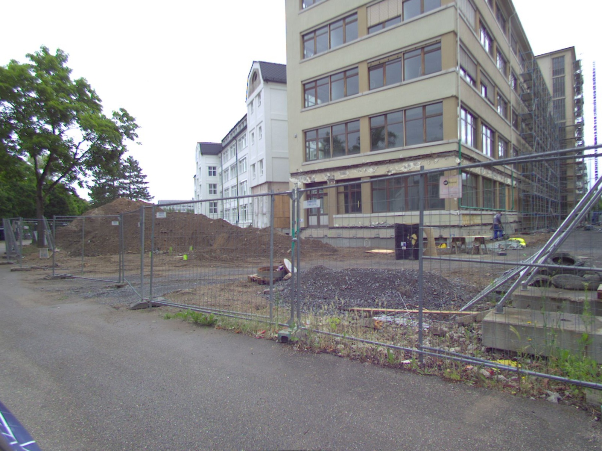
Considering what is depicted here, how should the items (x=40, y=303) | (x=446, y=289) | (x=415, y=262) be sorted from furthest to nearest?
1. (x=415, y=262)
2. (x=40, y=303)
3. (x=446, y=289)

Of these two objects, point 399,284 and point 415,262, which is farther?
point 415,262

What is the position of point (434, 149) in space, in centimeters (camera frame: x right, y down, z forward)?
(832, -459, 2358)

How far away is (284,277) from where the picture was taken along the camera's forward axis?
9.45 meters

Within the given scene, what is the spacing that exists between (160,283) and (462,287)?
26.0ft

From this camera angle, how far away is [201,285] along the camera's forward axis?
10123 mm

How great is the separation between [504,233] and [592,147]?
2119 cm

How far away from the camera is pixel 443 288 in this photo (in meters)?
7.13

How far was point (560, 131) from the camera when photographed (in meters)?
63.4

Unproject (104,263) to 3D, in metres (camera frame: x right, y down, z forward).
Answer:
(-8.92, 1.67, 16.92)

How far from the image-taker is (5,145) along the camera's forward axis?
20.1 metres

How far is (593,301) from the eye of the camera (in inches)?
204

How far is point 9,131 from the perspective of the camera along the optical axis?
74.6 feet

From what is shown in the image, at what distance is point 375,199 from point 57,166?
21.2m

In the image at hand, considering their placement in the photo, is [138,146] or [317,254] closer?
[317,254]

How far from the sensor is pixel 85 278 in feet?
35.8

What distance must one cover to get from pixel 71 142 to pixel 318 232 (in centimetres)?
1849

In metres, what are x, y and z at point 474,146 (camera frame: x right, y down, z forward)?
(12.67, -5.64, 27.58)

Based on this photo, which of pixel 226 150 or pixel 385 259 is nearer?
pixel 385 259

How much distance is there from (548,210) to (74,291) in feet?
34.4

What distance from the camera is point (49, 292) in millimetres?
9374

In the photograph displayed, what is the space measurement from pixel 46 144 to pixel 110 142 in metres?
3.16

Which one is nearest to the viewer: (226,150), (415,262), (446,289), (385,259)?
(446,289)
